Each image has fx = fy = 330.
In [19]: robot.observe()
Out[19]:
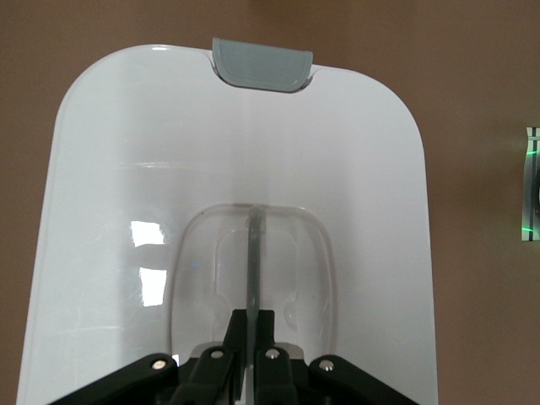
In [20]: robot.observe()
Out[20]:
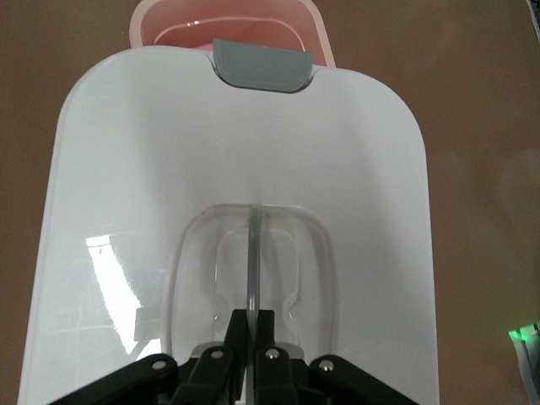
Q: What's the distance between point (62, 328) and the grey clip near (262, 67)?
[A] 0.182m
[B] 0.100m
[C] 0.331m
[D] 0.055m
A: A
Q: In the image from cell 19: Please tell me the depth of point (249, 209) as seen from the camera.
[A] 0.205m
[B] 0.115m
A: A
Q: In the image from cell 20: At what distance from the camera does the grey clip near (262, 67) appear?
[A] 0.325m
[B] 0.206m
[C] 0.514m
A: B
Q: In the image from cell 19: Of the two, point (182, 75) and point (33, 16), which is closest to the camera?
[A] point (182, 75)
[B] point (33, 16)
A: A
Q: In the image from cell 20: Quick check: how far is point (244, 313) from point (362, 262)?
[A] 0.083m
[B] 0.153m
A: A
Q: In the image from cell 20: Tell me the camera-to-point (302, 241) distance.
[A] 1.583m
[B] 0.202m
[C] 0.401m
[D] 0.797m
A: B
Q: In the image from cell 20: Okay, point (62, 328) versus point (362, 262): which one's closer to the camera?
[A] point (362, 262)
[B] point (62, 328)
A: B
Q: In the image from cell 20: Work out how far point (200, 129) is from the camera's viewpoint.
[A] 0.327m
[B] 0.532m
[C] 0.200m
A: C
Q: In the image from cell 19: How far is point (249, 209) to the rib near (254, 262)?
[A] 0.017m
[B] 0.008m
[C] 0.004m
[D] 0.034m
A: D
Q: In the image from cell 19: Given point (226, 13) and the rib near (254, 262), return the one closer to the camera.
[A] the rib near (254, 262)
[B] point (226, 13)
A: A
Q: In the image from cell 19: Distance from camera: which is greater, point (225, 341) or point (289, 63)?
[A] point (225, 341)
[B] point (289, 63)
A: B
